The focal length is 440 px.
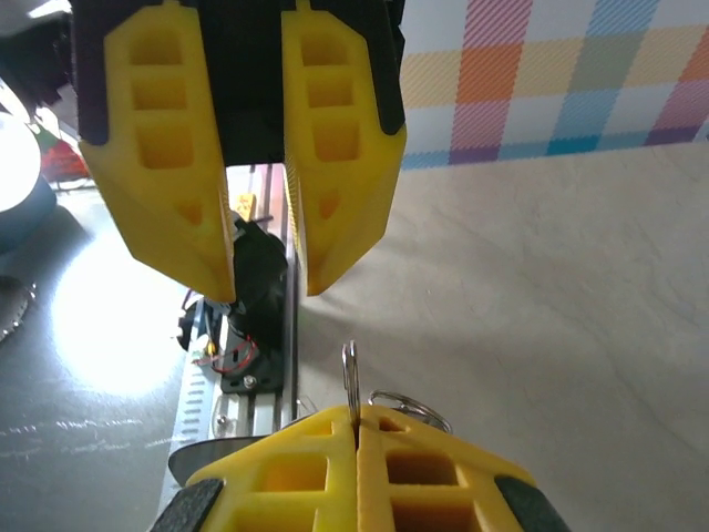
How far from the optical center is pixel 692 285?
53.3 centimetres

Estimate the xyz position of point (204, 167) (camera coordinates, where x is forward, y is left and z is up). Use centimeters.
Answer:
(8.7, 2.9, 2.0)

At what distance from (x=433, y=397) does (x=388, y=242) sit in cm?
23.1

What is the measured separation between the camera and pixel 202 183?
8.6cm

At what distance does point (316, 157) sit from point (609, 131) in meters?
0.823

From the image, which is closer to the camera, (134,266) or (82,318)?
(82,318)

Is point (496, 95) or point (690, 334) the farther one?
point (496, 95)

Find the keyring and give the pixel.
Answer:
(351, 378)

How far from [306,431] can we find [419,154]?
0.724 m

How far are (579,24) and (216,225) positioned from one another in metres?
0.701

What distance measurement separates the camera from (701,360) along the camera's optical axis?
0.472 metres

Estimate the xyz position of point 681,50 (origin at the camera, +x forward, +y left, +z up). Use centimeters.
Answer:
(64.1, -49.3, 32.2)

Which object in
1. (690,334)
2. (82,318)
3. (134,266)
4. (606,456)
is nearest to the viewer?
(606,456)

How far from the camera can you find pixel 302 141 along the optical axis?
0.300 feet

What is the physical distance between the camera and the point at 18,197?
0.585 m

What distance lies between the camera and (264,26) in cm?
11.6

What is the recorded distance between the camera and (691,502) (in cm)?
39.2

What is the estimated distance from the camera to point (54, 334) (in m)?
0.561
